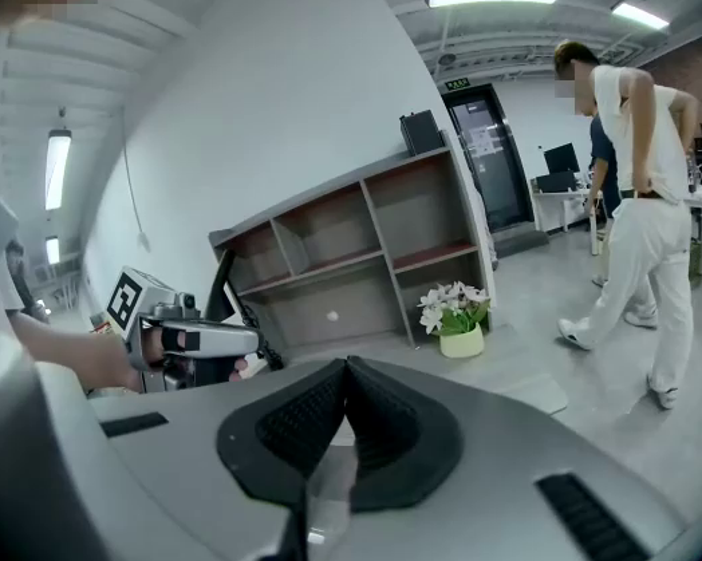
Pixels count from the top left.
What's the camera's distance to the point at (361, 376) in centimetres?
Estimated at 9.1 cm.

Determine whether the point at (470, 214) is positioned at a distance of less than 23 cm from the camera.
no

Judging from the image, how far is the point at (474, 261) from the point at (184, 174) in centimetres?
135.3 cm or so.

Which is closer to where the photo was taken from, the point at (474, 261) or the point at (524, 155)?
The point at (474, 261) is closer to the camera.

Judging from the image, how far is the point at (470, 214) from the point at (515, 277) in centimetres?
I get 230.0 cm.

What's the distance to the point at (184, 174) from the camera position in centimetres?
Roughly 78.6 cm from the viewpoint.

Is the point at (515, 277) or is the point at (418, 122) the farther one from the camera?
The point at (515, 277) sits farther back.

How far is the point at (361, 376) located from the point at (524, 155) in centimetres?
Close to 394.7 cm.

